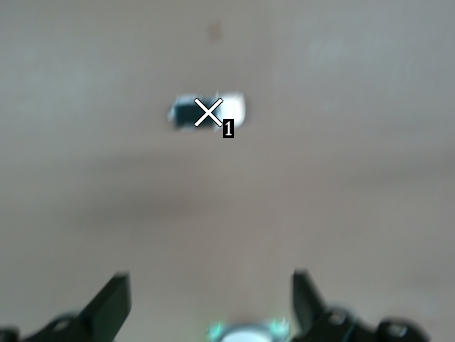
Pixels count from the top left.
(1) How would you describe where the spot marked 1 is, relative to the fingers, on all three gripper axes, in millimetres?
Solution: left by 28 mm, then up by 142 mm, then forward by 345 mm
